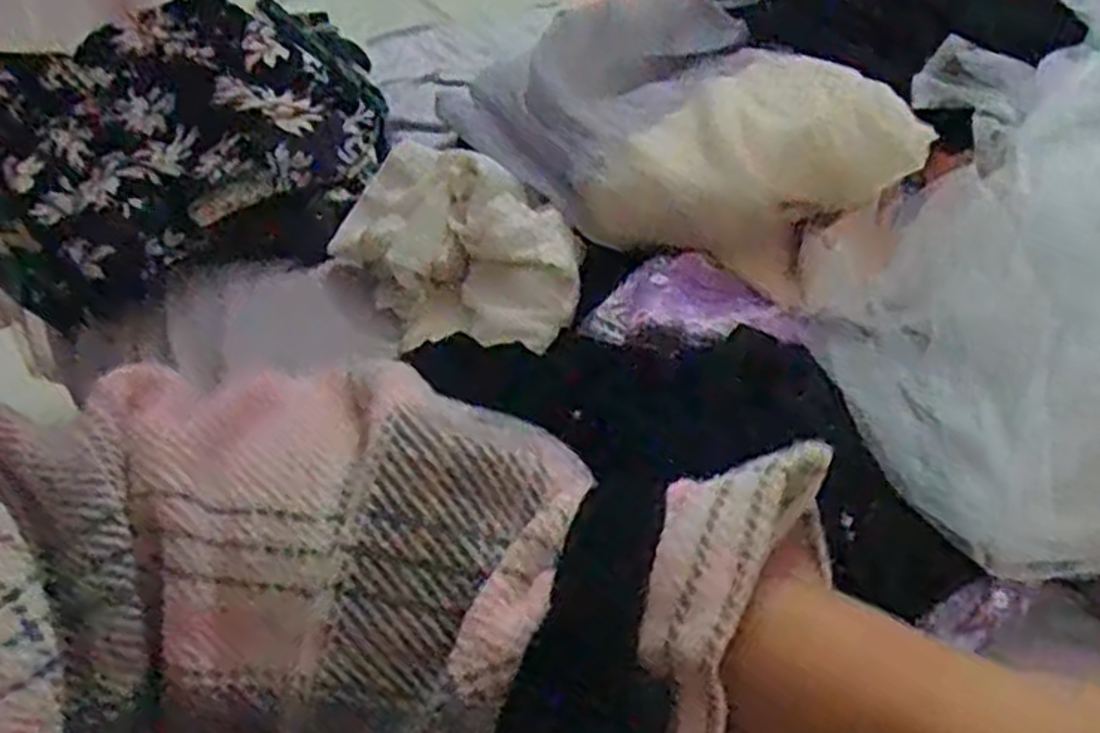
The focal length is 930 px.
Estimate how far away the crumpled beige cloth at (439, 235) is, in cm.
82.4
